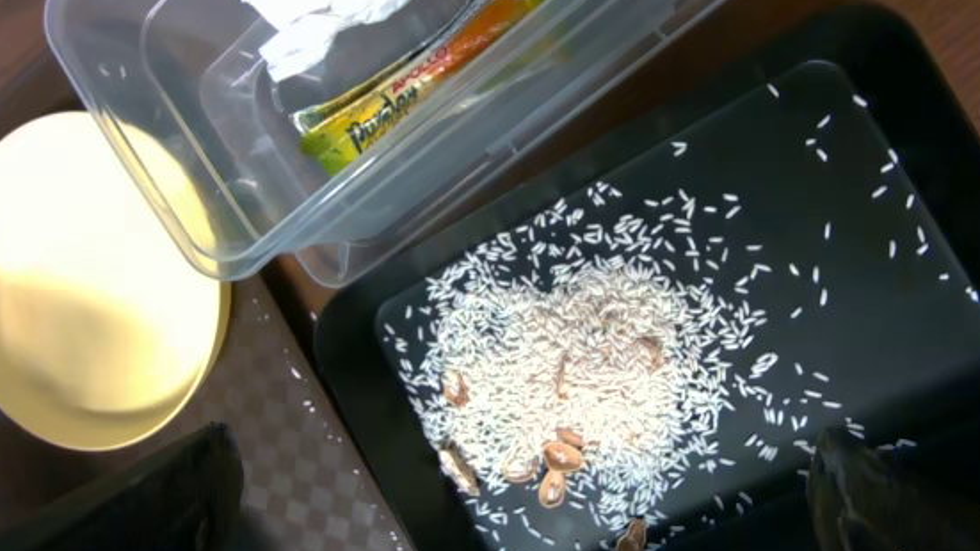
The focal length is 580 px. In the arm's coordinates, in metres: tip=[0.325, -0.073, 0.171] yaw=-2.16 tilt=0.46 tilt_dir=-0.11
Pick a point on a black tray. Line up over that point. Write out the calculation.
Black tray: pixel (963, 391)
Going straight down, the gripper lands at: (604, 333)
Offset right in the picture ≈ 0.146 m
Offset up in the picture ≈ -0.019 m
Picture right, in the arm's axes = (cos(yaw), sin(yaw)) = (cos(-2.16), sin(-2.16)) = (-0.556, -0.831)
Picture up, in the arm's axes = (-sin(yaw), cos(yaw)) = (0.831, -0.556)
Move = offset right · picture right + offset up · picture up = 0.146 · (-0.556, -0.831) + (-0.019) · (0.831, -0.556) = (-0.097, -0.111) m
Goal = tip + move = (0.325, -0.073) + (-0.097, -0.111) = (0.228, -0.184) m
Distance to move = √((-0.097)² + (-0.111)²) = 0.147 m
Lined up before the move (within 0.02 m)? 0.147 ≥ 0.02, so no
